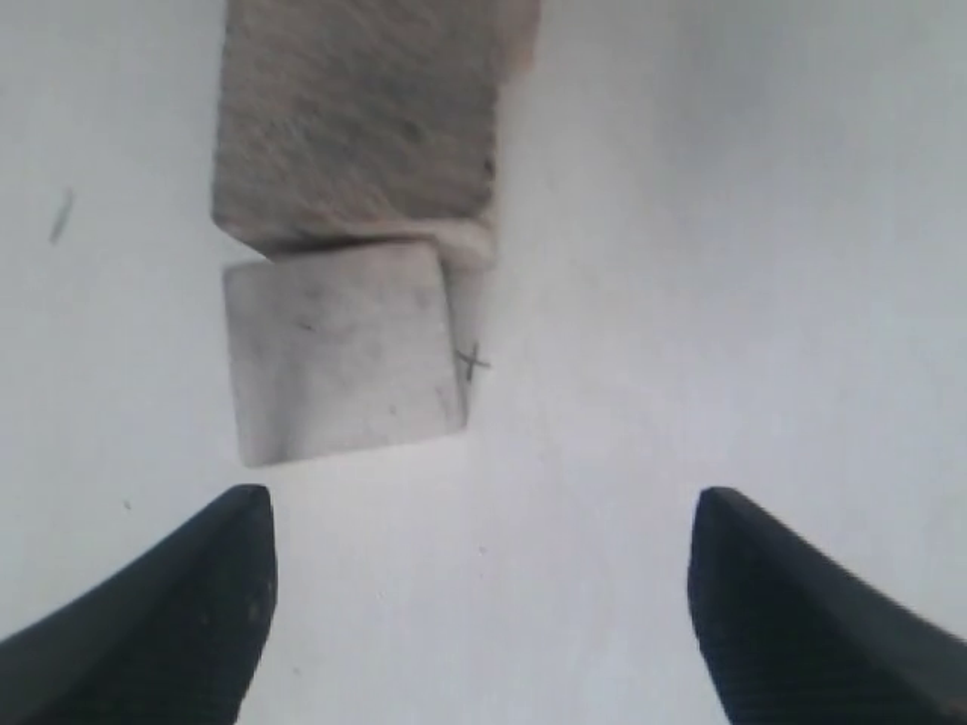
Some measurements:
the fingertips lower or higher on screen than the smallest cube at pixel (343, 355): lower
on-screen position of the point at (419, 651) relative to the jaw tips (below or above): below
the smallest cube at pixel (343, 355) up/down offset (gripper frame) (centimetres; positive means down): -2.1
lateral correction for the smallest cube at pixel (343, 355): left
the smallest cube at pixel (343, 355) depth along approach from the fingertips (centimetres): 2.4
